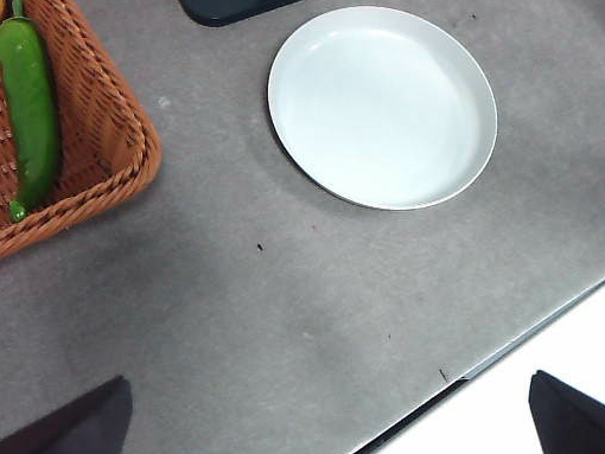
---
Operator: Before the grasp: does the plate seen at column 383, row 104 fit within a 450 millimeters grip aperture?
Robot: yes
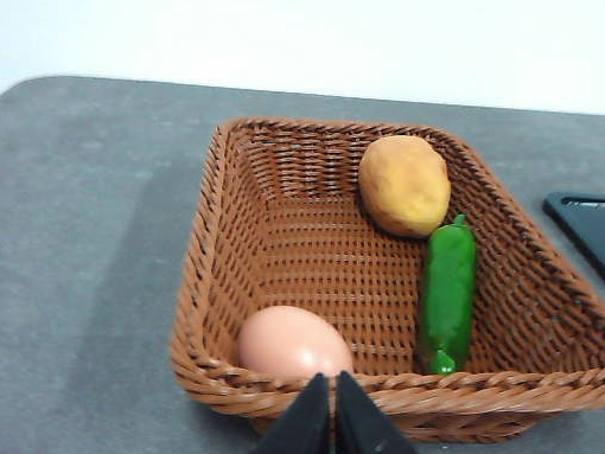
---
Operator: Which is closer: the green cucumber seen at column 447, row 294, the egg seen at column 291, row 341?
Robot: the egg
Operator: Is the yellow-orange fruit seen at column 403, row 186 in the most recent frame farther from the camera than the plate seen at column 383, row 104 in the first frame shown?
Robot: no
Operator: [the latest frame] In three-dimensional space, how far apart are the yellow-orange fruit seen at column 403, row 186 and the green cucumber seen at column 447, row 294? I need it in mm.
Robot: 97 millimeters
